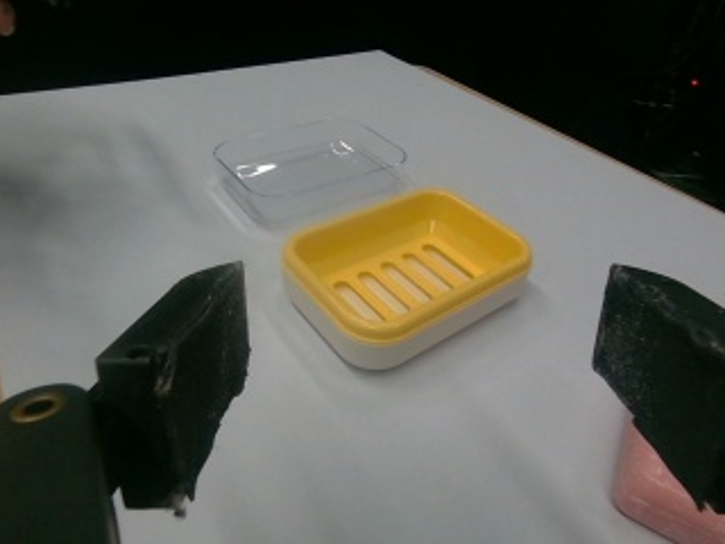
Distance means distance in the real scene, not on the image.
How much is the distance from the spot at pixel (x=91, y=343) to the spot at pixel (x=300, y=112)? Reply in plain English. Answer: Looks like 336mm.
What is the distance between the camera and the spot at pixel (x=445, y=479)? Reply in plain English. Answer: Roughly 211mm from the viewpoint.
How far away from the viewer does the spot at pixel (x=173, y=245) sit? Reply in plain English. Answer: It's 326mm away.
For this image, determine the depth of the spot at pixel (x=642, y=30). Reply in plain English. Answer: That's 1692mm.
